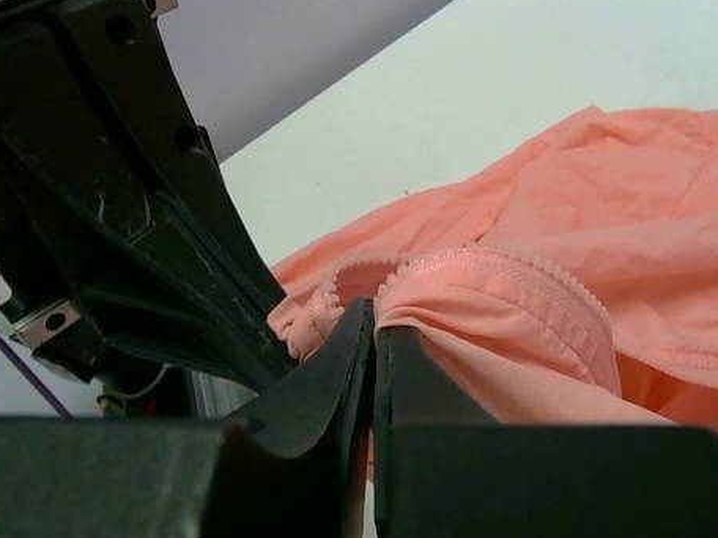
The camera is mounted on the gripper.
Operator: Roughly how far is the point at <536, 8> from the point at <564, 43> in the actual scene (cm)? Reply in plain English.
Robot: About 8.3 cm, straight-line.
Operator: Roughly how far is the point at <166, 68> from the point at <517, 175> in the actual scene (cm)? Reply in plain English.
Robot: About 38.4 cm, straight-line.
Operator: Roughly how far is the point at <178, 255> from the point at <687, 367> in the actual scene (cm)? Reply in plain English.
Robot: About 28.6 cm, straight-line.
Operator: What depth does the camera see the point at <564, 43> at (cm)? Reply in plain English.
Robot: The point at <564, 43> sits about 60.8 cm away.
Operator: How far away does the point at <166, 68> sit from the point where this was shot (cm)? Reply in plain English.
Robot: Close to 17.2 cm.
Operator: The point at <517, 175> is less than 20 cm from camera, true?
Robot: no
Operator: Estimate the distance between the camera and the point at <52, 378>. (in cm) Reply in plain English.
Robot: Roughly 69.4 cm from the viewpoint.
